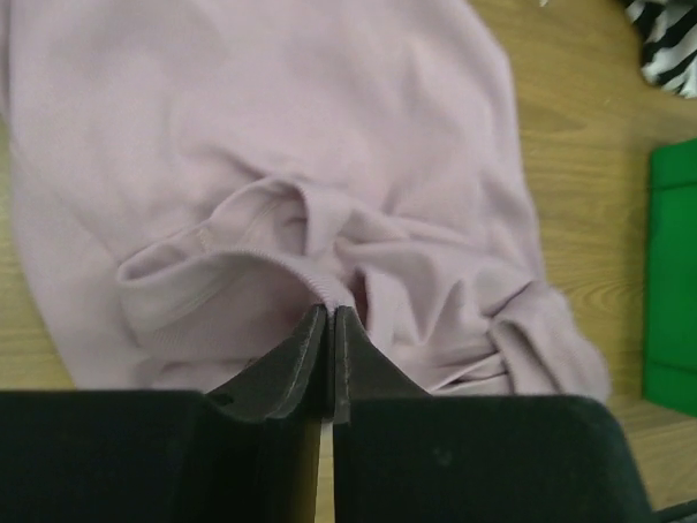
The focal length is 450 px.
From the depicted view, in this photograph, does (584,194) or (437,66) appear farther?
(584,194)

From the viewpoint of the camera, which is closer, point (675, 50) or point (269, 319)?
point (269, 319)

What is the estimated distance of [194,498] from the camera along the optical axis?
1.34 inches

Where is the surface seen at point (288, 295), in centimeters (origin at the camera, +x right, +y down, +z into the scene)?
(-2.7, 1.5, 20.3)

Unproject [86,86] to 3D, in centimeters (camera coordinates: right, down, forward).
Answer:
(-10.8, -7.2, 18.4)

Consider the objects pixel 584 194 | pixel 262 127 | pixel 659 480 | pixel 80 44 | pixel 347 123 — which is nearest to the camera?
pixel 80 44

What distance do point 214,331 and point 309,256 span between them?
56mm

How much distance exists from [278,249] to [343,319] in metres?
0.110

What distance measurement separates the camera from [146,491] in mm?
30

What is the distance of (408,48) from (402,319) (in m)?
0.149

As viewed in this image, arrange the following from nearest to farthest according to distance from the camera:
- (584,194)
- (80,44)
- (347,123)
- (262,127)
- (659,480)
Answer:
(80,44)
(262,127)
(347,123)
(584,194)
(659,480)

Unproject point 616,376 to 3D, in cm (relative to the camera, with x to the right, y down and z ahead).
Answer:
(22.4, 9.6, 37.1)

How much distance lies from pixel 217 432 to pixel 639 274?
433 mm

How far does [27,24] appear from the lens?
0.560 feet

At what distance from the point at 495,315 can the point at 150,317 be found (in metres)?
0.187

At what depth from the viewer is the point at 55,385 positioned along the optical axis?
7.85 inches

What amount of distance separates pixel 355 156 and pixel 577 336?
0.167 metres

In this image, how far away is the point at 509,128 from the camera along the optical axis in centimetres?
28.0

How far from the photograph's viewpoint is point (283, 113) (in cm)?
24.0

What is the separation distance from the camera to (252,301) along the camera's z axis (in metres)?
0.203

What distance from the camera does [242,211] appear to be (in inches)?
8.63

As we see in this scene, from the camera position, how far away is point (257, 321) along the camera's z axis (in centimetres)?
20.5

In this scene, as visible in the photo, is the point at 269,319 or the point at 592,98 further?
the point at 592,98
